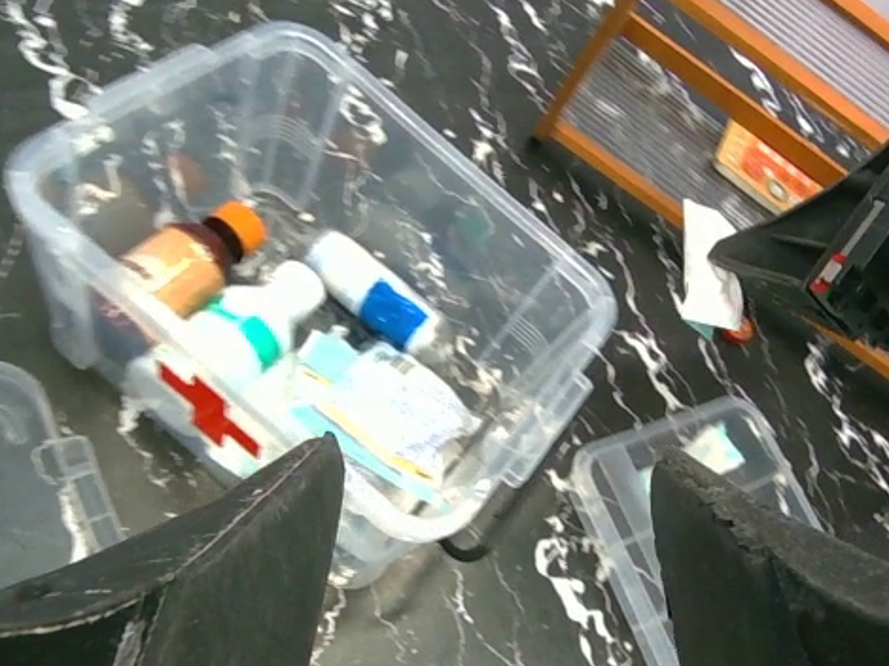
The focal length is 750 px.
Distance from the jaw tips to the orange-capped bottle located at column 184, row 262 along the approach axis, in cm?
18.6 centimeters
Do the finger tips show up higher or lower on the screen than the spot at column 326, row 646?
Higher
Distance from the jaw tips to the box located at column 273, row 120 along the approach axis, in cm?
26.6 centimeters
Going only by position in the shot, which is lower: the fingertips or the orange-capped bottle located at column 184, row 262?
The fingertips
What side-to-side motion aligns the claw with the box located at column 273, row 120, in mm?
Left 120 millimeters
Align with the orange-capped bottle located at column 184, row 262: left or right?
Left
